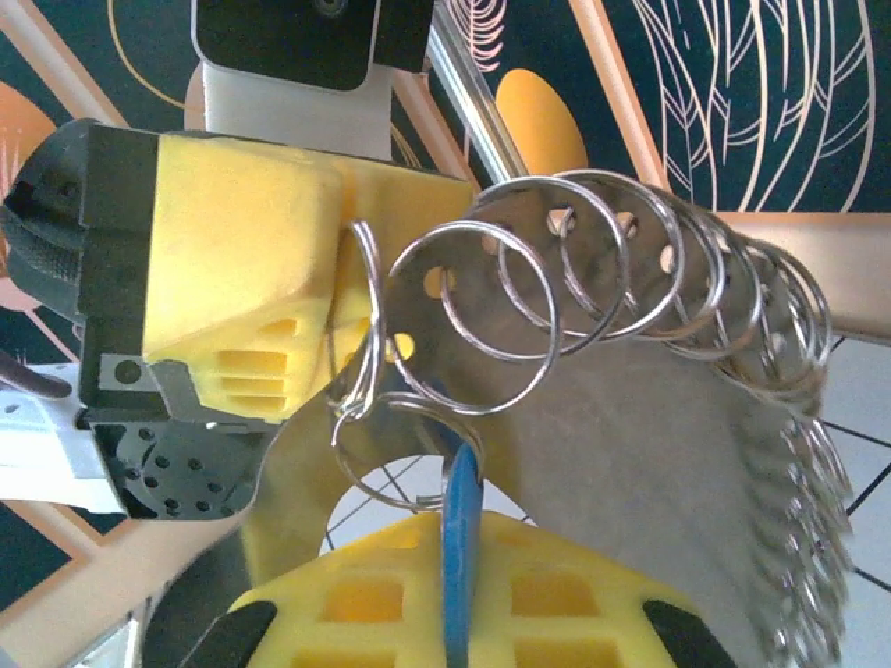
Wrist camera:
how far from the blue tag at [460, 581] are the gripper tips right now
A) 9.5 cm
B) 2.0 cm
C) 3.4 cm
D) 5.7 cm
C
